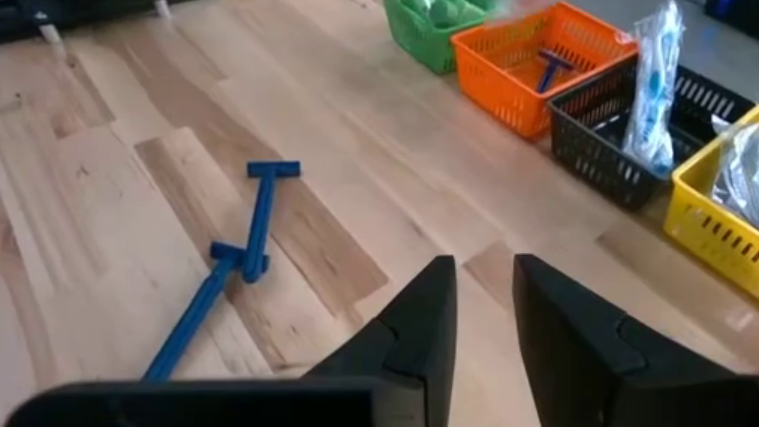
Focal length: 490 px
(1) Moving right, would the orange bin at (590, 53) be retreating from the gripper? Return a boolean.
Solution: true
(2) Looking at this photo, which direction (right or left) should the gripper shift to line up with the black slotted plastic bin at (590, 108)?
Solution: right
